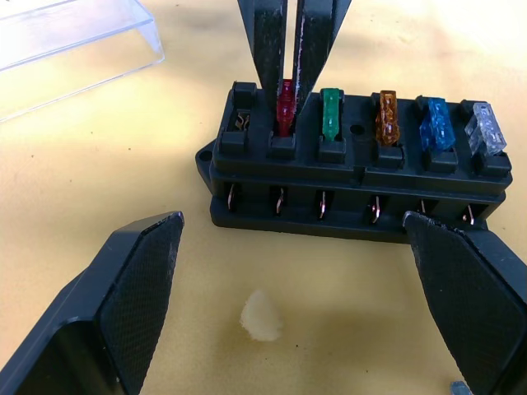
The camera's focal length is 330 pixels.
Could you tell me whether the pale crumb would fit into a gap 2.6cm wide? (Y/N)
Y
